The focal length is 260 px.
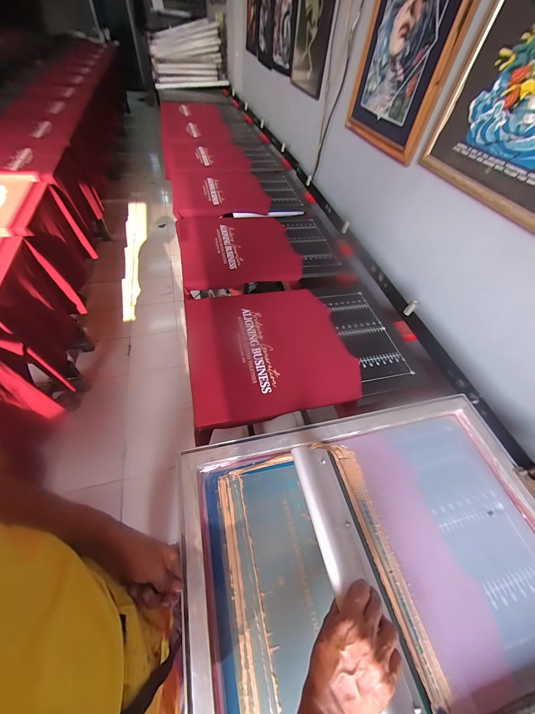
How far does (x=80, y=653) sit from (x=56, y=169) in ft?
6.606

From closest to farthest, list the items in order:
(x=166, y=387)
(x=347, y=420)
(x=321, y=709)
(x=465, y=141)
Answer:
(x=321, y=709) → (x=347, y=420) → (x=465, y=141) → (x=166, y=387)

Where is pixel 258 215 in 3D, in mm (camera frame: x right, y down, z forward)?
(-38, -605, 1123)

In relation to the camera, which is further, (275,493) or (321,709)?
(275,493)

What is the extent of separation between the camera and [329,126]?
1.139 metres

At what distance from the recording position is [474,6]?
580mm

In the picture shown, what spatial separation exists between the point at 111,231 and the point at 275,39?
5.479 ft

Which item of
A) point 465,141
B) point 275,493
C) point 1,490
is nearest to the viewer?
point 1,490

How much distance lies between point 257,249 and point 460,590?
3.280ft

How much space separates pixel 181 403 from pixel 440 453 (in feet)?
4.128

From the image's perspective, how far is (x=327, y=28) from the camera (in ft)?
3.604

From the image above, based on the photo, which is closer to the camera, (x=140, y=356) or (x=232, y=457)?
(x=232, y=457)

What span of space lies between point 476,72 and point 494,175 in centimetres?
23.6

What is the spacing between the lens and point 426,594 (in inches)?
16.93

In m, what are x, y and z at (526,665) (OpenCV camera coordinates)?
(0.381, 0.452, 0.385)

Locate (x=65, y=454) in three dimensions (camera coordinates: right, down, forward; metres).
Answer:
(-0.970, 0.466, 1.258)

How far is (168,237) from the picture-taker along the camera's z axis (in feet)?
7.203

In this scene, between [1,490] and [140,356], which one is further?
[140,356]

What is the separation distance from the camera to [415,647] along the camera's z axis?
0.381 metres

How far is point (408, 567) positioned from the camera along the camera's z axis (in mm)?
458

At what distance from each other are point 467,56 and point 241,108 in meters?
1.962

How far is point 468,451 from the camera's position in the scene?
57.0 cm

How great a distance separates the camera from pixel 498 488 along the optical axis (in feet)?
1.729
